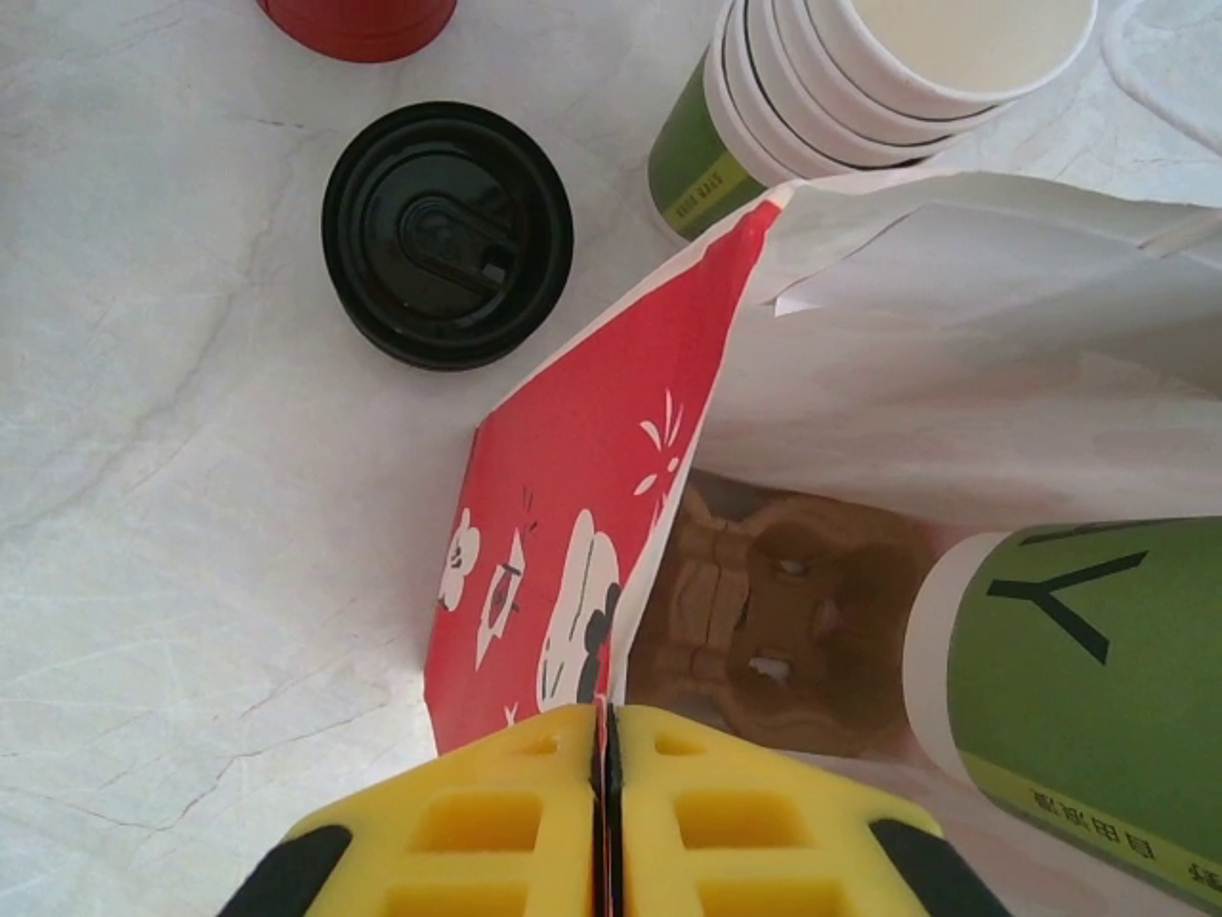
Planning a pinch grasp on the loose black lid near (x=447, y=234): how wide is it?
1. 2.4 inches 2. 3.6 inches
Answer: 2
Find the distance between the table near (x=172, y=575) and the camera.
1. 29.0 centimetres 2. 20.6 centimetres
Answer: 1
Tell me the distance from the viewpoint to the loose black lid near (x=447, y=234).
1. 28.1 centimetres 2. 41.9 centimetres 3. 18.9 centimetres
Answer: 1
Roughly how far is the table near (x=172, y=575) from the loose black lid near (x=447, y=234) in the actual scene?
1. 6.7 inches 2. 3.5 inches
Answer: 1
